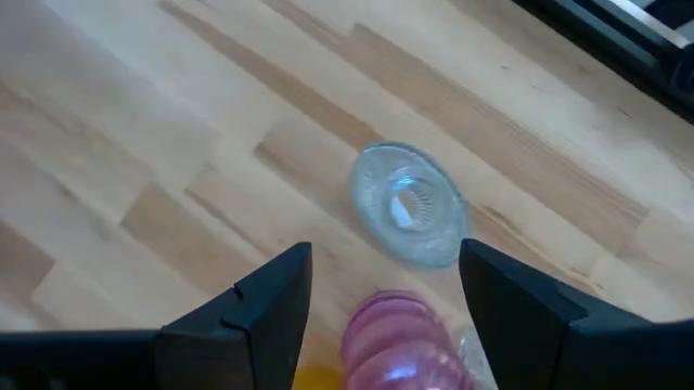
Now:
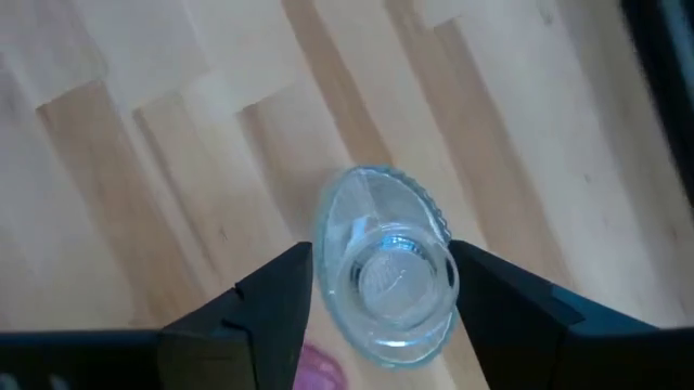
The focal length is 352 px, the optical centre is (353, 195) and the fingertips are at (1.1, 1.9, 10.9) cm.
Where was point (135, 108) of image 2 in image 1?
[184, 188]
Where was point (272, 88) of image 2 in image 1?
[267, 125]
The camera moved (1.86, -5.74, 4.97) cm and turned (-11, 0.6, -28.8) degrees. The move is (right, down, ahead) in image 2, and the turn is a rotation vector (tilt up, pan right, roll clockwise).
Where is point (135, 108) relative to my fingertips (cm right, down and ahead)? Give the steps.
Match in image 1: (184, 188)
Lens distortion: small
Corrected for the turn = (184, 188) rotated by (11, -0.6, 28.8) degrees = (214, 35)
Parallax in x = 214 - 135 = 79 px
Pixels from centre = 214 - 353 = -139 px
Depth = (focal length * move right - pixels from centre * move ahead) / parallax = (352 * 1.86 - (-139) * 4.97) / 79 = (654.72 - (-690.83)) / 79 = 1345.55 / 79 = 17.0 cm
Right of the camera: about -10.7 cm
Down from the camera: about -4.3 cm
From the fingertips = (right, down, depth) - fingertips = (-10.7, -4.3, 17.0) - (1.1, 1.9, 10.9) = (-11.8, -6.2, 6.1) cm
Between the fingers? no
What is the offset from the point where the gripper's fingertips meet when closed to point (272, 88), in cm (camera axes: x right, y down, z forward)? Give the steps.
Match in image 1: (267, 125)
Lens distortion: small
Corrected for the turn = (267, 125) rotated by (11, -0.6, 28.8) degrees = (322, 16)
Parallax in y = 16 - 88 = -72 px
Pixels from centre = 16 - 195 = -179 px
Depth = (focal length * move down - pixels from centre * move ahead) / parallax = (352 * (-5.74) - (-179) * 4.97) / (-72) = (-2020.48 - (-889.63)) / (-72) = -1130.85 / (-72) = 15.7 cm
Right of the camera = (x - centre x) * depth / focal length = (272 - 353) * 15.7 / 352 = -3.6 cm
Down from the camera = (y - centre y) * depth / focal length = (88 - 195) * 15.7 / 352 = -4.8 cm
From the fingertips = (right, down, depth) - fingertips = (-3.6, -4.8, 15.7) - (1.1, 1.9, 10.9) = (-4.7, -6.7, 4.8) cm
Between the fingers? no
